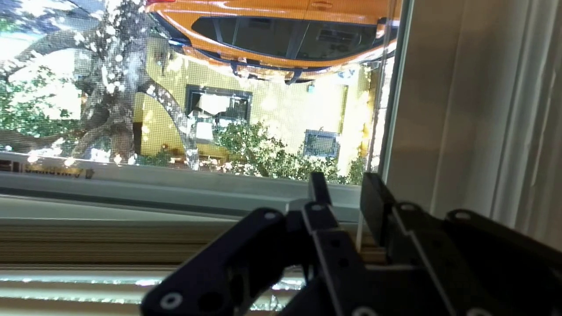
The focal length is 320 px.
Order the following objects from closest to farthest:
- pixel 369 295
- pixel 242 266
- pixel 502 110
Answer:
pixel 369 295 < pixel 242 266 < pixel 502 110

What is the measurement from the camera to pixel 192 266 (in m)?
0.093

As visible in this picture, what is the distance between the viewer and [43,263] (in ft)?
0.591

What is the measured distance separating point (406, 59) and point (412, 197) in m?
0.096

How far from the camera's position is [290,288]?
0.666 feet

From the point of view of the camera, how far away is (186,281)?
87 millimetres

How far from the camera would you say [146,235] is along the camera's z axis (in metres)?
0.184

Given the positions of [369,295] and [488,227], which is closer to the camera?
[369,295]

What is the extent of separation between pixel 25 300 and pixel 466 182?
11.55 inches

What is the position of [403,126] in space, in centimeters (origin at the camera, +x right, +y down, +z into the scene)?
(8.4, -2.3, 22.5)

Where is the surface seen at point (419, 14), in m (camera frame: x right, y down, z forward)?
(0.092, -0.097, 0.216)

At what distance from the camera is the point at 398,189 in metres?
0.230

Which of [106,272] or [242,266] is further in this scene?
[106,272]

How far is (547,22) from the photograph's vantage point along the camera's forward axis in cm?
18.9

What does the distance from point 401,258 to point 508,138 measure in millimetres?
143

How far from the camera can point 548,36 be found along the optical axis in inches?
7.43

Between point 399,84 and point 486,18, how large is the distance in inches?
2.53

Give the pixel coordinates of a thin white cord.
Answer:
(360, 233)
